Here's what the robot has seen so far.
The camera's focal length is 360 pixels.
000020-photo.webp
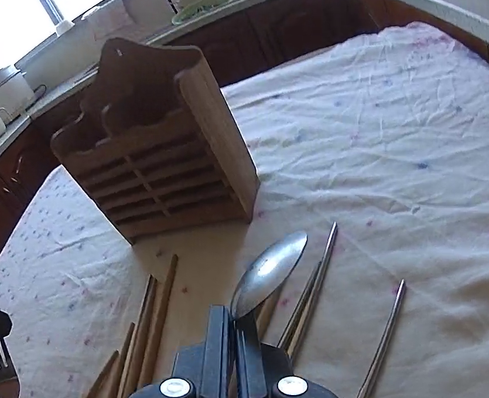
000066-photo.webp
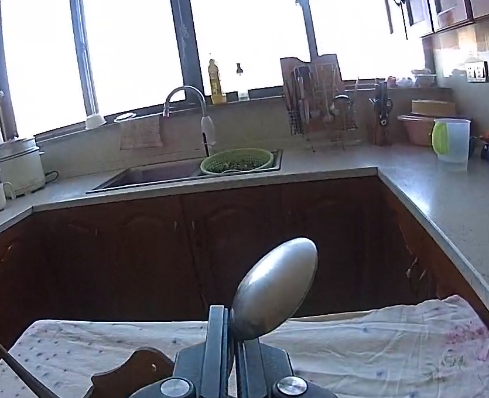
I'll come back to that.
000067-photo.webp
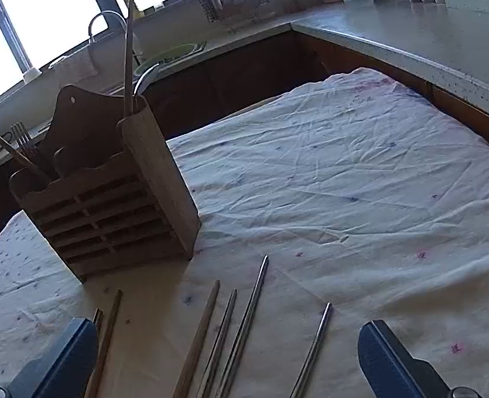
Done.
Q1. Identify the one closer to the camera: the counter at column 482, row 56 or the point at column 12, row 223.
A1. I'd say the counter at column 482, row 56.

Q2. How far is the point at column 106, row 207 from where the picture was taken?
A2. Approximately 30.6 cm.

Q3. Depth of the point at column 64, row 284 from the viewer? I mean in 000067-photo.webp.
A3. Estimated at 36.9 cm.

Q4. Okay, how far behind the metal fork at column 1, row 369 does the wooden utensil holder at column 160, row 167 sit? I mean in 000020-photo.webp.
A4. Just about 11.4 cm.

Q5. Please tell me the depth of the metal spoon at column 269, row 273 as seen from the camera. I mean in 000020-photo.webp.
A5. I'd say 11.2 cm.

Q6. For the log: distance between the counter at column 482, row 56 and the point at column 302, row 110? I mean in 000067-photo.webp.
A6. Roughly 28.0 cm in a straight line.

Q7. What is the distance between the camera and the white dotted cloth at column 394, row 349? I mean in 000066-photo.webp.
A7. Roughly 43.2 cm.

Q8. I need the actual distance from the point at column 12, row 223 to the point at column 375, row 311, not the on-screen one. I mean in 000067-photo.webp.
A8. About 72.4 cm.

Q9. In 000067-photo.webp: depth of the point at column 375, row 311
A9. Maybe 21.0 cm.

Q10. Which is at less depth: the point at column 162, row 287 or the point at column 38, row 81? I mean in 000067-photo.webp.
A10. The point at column 162, row 287, by the look of it.

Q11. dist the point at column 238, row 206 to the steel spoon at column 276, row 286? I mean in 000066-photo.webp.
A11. About 119.9 cm, straight-line.

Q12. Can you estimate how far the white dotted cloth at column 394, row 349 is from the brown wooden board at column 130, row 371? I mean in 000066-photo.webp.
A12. Around 35.5 cm, point to point.

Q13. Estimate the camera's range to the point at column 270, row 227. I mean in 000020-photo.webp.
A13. Roughly 30.0 cm from the viewpoint.

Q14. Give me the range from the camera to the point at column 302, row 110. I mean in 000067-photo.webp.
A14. Close to 52.8 cm.

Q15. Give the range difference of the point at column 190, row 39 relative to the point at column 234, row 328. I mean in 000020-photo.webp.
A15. Around 115.3 cm, I think.

